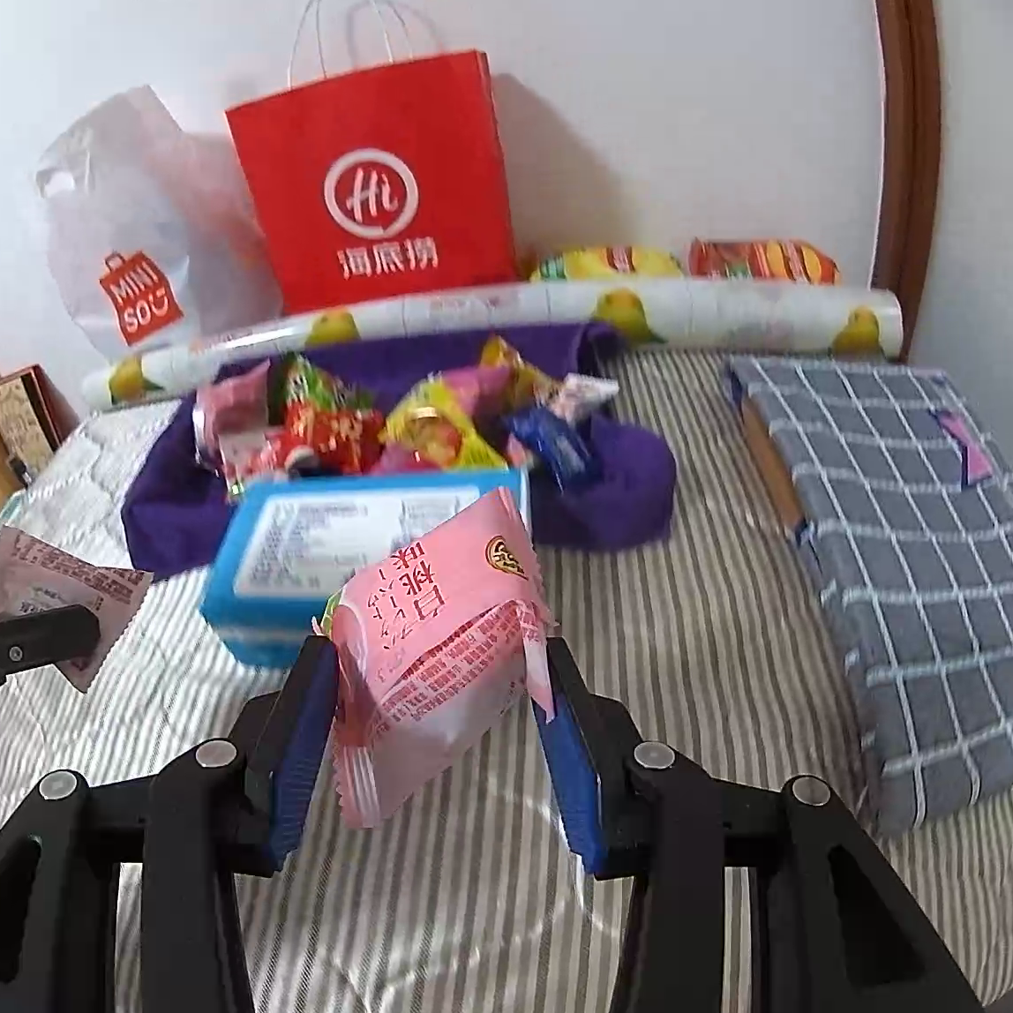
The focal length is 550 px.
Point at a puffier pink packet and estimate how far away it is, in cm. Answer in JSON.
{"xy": [436, 634], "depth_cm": 11.2}
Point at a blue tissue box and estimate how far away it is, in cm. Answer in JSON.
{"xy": [294, 543], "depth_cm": 26.0}
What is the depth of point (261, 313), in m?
0.526
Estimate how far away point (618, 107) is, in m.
0.414
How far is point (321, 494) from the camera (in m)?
0.280
